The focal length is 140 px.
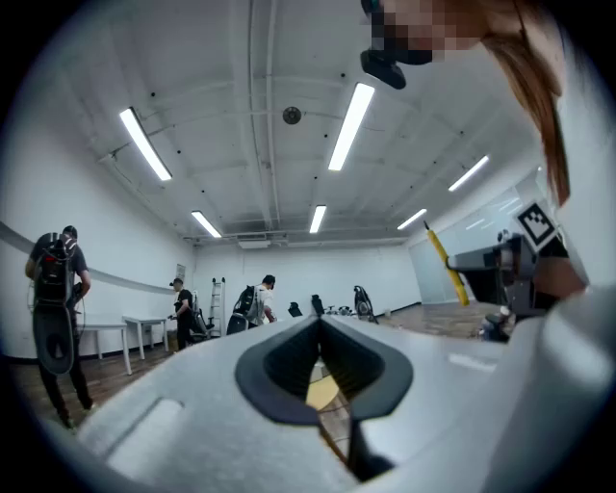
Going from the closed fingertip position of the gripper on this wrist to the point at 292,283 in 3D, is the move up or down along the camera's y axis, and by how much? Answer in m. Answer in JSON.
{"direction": "down", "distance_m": 1.051}

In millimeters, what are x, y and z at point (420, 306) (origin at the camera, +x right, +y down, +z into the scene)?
(3550, 2066, 3957)

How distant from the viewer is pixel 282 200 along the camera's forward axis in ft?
11.073

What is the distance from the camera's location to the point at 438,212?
12.214 ft

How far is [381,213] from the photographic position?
463.3cm

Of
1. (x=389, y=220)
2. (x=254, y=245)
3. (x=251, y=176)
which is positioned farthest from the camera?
(x=389, y=220)

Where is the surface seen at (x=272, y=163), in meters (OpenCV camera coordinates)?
(-0.667, -1.353, 2.175)

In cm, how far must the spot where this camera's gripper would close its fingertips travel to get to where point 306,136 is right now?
255.7

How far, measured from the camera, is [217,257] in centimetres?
385.0

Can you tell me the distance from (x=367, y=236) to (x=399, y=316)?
264.0 cm

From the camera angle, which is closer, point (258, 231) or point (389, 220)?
point (258, 231)

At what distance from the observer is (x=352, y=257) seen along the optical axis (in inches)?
179.67

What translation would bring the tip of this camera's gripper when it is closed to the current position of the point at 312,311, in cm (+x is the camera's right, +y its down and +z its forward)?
(-2.9, 181.1, 370.5)

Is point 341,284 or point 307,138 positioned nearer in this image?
point 307,138

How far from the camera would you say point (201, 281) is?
3526mm

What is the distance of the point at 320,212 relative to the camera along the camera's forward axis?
9.198ft

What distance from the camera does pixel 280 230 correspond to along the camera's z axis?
4032 mm

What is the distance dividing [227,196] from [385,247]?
5056 millimetres

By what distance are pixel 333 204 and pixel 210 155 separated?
302.6cm

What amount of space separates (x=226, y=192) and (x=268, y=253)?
2.098 metres

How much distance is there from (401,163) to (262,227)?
12.644ft

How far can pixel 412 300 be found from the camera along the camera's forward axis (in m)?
4.328

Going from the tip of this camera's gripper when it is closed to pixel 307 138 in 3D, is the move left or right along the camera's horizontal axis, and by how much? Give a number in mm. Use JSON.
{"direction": "left", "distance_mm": 97}

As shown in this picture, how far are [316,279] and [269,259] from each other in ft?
4.914

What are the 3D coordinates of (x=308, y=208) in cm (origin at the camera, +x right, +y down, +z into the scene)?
(-12.5, -98.3, 386.1)

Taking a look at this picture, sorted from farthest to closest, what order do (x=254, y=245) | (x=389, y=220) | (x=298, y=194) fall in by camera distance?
(x=389, y=220)
(x=254, y=245)
(x=298, y=194)

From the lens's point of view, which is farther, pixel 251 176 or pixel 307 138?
pixel 251 176
